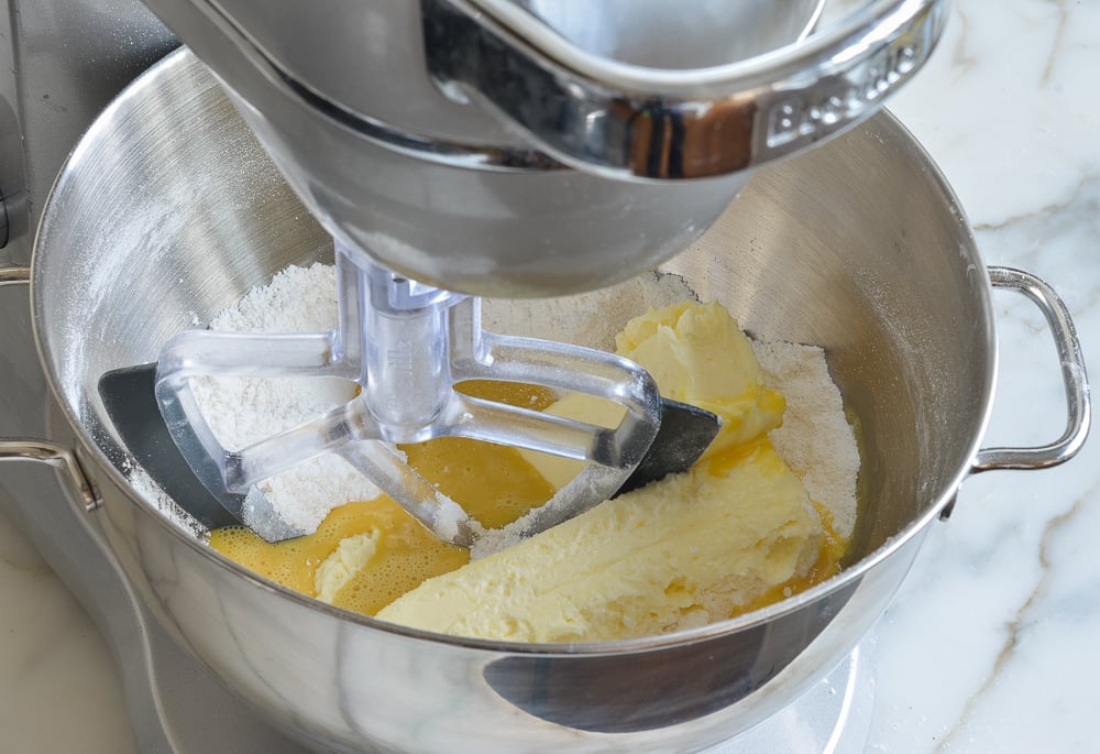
1. The mixing bowl rim at x=465, y=642 is less than 100 cm from camera, true?
yes
2. Please tell me the depth of the butter block at x=635, y=561 as seen from the camera.
56.9 cm
3. What depth would a depth sensor at the camera report for the surface at x=920, y=272?
59.0 cm
4. How far back from the lens is the surface at x=613, y=445?
56.6 cm
5. Compute the depth of the surface at x=768, y=581 in camera coordinates.
58.1 cm
6. In this picture, how far from the camera is the surface at x=69, y=48?
55.2 cm
7. What distance is there between the butter block at x=635, y=561 and the mixing bowl rim at x=465, y=642?
13.8 cm
